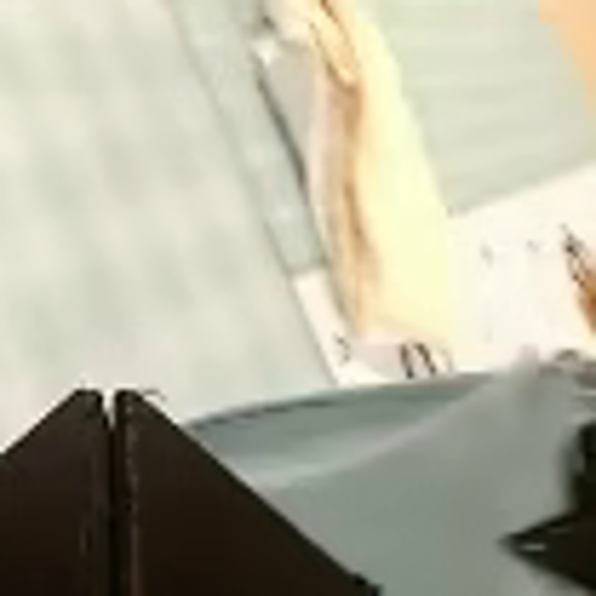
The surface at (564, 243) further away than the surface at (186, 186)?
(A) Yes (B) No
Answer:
A
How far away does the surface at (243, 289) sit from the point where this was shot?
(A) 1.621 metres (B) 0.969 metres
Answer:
B
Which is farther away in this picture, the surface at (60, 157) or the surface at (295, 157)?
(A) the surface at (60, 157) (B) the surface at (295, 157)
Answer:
B
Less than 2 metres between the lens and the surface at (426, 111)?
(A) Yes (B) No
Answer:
A
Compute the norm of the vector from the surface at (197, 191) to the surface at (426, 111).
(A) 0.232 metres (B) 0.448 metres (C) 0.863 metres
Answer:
B
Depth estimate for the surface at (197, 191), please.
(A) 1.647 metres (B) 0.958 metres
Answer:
B
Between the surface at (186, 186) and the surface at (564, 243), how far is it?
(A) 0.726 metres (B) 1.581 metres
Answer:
A
